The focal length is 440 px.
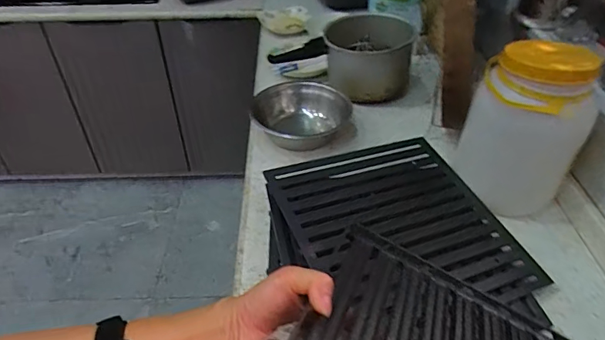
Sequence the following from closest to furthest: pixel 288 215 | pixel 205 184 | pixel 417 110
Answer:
pixel 288 215 < pixel 417 110 < pixel 205 184

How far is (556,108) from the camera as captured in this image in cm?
63.5

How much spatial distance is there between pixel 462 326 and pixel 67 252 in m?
1.646

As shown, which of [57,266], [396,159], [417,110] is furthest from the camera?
[57,266]

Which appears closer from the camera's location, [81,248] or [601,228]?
[601,228]

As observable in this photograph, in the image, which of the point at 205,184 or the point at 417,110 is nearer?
the point at 417,110

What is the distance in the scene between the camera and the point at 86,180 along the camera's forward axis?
1.877 metres

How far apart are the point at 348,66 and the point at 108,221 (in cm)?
124.0

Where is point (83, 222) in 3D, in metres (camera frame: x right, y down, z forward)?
(-0.873, 0.209, 1.754)

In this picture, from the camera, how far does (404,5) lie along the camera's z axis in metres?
1.227

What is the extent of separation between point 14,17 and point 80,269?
89.9 cm

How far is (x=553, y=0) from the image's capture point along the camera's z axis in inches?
35.66

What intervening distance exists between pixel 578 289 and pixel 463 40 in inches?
16.89

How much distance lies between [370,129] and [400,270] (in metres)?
0.581

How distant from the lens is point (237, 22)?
1.500 metres

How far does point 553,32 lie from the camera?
0.900 m

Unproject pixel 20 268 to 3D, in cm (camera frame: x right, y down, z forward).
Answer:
(-104.1, 36.4, 162.2)

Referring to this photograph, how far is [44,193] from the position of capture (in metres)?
1.830

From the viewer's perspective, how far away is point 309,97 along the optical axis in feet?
3.252

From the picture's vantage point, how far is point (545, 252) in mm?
701

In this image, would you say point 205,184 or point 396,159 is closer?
point 396,159

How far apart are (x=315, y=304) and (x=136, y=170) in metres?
1.856

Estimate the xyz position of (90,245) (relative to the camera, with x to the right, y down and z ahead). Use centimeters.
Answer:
(-81.5, 29.2, 169.2)
